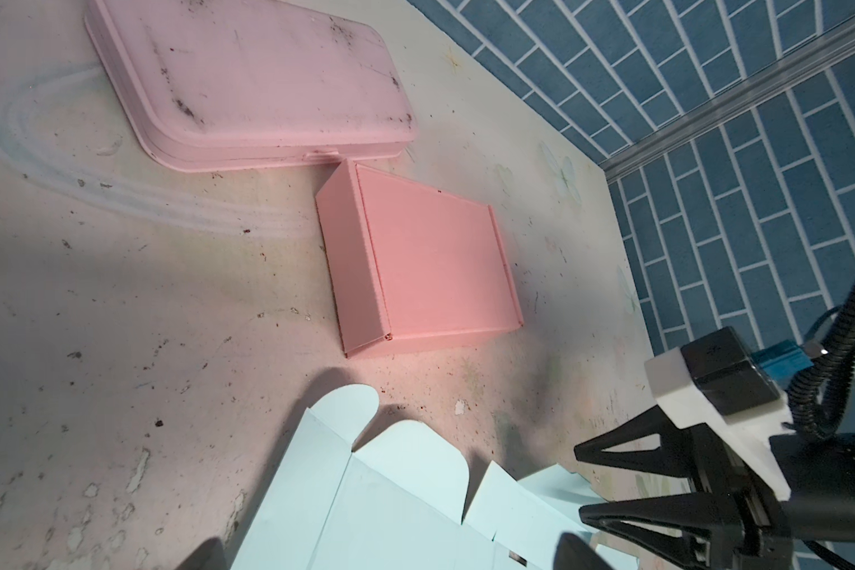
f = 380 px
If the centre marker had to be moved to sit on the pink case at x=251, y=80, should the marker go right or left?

Left

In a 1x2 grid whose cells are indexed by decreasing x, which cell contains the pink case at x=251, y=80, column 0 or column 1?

Column 1

